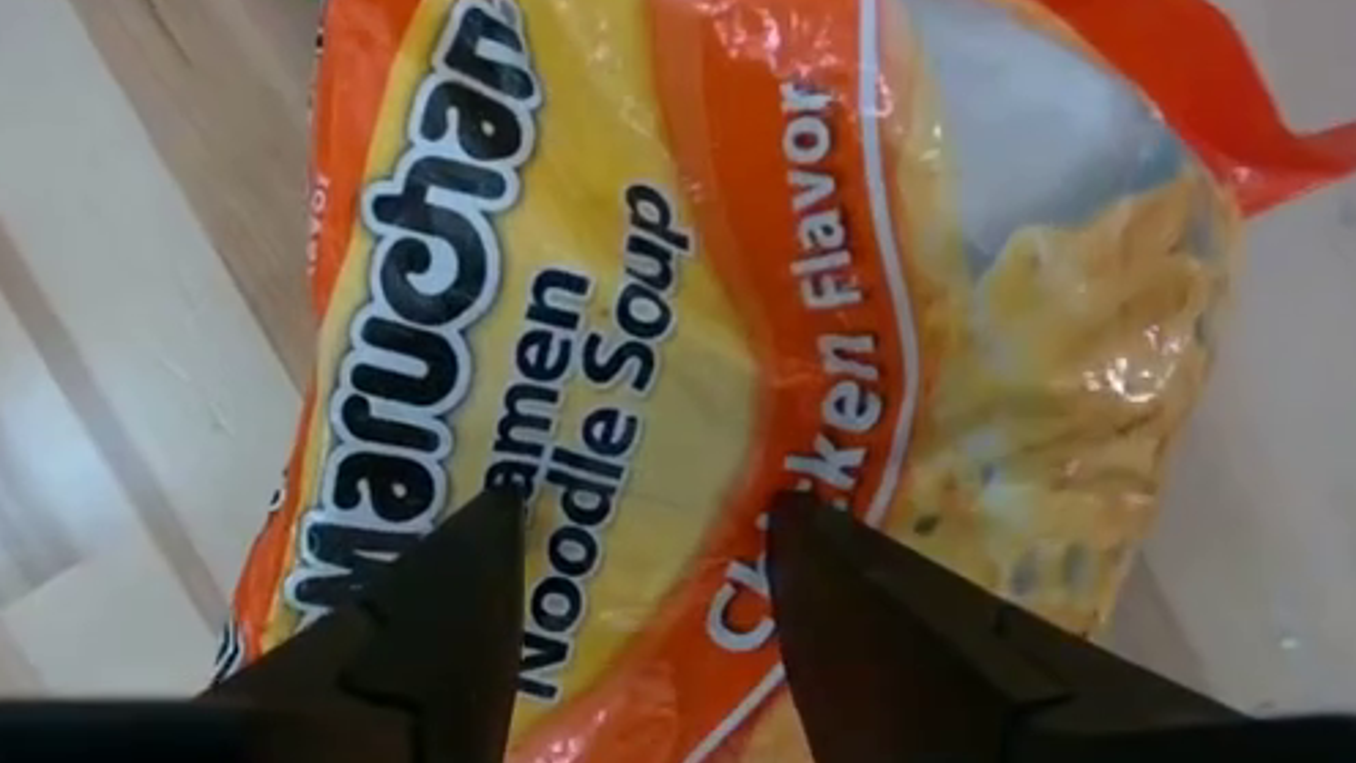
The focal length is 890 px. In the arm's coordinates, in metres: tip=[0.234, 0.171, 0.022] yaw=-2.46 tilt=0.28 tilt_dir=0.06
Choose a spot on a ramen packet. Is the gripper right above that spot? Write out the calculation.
Ramen packet: pixel (649, 313)
Going straight down, the gripper lands at: (657, 523)
Error right in the image ~ 0.000 m
Error up in the image ~ 0.027 m
Image right, in the arm's axes = (cos(yaw), sin(yaw)) = (cos(-2.46), sin(-2.46)) = (-0.777, -0.630)
Image up, in the arm's axes = (-sin(yaw), cos(yaw)) = (0.630, -0.777)
Move = error right * image right + error up * image up = 0.000 * (-0.777, -0.630) + 0.027 * (0.630, -0.777) = (0.017, -0.021) m
New position = tip + move = (0.234, 0.171) + (0.017, -0.021) = (0.251, 0.150) m
Distance to move = sqrt(0.017**2 + (-0.021)**2) = 0.027 m
Lined up (within 0.02 m)? 0.027 >= 0.02, so no
